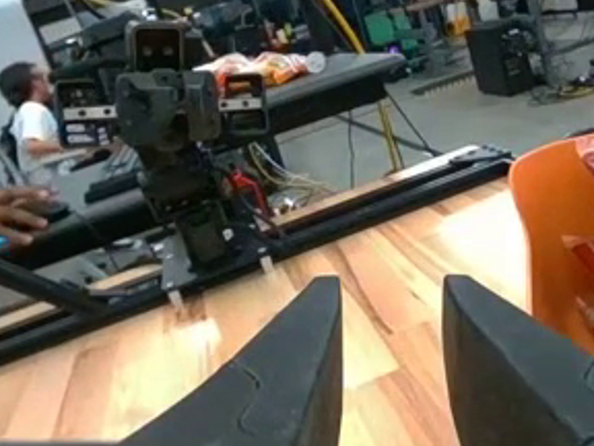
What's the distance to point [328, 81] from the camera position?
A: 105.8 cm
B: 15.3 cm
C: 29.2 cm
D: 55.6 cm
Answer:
A
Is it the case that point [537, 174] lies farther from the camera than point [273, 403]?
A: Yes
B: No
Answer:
A
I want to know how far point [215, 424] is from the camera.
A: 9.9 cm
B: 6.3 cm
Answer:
B
